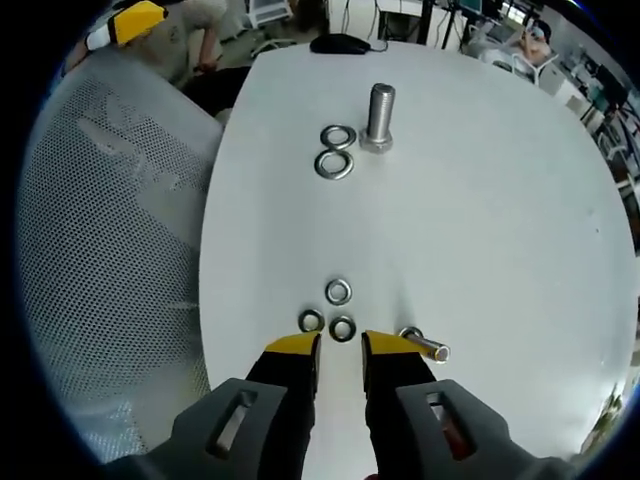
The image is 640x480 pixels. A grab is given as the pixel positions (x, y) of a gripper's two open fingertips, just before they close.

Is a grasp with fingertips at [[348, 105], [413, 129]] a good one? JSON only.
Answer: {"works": true}

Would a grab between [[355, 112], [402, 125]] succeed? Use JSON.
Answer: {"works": true}

